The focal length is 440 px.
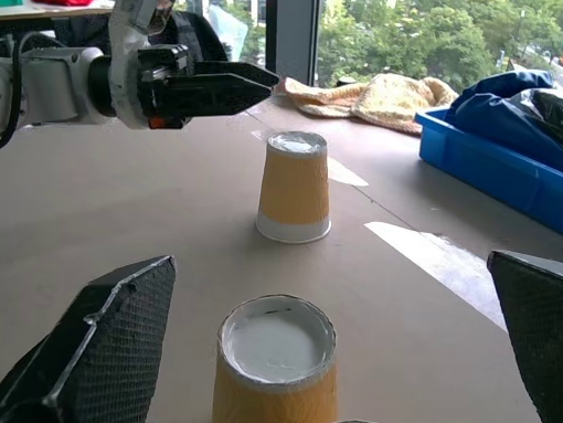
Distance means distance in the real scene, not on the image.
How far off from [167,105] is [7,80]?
0.395ft

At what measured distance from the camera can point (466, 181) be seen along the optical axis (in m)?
0.492

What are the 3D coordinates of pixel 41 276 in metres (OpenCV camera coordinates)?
(-0.183, 0.050, 0.334)

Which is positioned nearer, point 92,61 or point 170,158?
point 92,61

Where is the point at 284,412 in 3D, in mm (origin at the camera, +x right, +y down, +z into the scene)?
(1, 83, 177)

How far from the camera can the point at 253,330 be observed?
198 mm

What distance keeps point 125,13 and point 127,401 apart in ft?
1.065

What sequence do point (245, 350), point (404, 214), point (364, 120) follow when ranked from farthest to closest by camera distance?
1. point (364, 120)
2. point (404, 214)
3. point (245, 350)

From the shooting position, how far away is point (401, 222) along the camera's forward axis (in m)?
0.417

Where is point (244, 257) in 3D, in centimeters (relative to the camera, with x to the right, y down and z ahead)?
(-3.0, 3.8, 35.9)

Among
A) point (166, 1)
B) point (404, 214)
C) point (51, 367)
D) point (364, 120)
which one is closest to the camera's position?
point (51, 367)

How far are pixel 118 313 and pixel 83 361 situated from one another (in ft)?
0.039

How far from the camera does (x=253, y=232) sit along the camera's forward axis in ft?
1.290

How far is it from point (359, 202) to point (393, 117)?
0.277 m

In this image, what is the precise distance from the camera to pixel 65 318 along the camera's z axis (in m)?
0.069

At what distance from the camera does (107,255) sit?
0.355m

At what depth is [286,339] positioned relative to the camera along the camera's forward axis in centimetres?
19.3

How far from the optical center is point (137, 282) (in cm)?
8.1

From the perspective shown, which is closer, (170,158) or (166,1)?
(166,1)

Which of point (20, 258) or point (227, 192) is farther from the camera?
point (227, 192)

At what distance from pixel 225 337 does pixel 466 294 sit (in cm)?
22.0

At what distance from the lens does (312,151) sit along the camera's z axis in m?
0.358

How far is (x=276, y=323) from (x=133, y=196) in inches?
11.43
